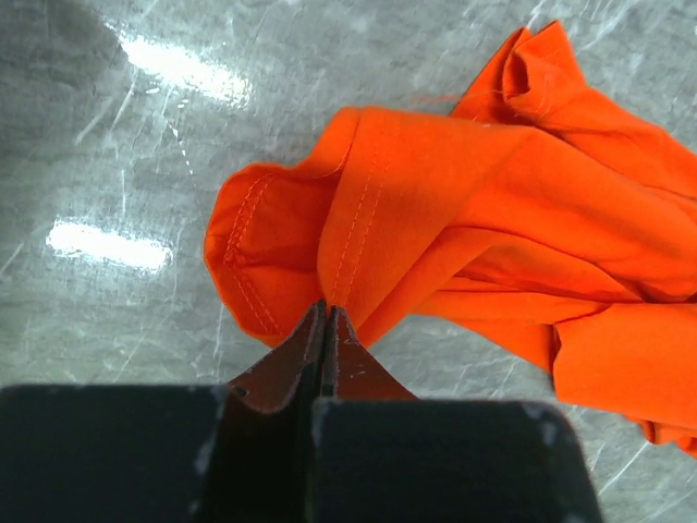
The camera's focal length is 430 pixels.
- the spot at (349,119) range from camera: 0.183 metres
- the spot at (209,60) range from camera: 0.179 metres
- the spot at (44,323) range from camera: 0.189 metres
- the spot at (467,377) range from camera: 0.262 metres
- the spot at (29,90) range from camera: 0.165 metres
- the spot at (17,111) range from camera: 0.166 metres
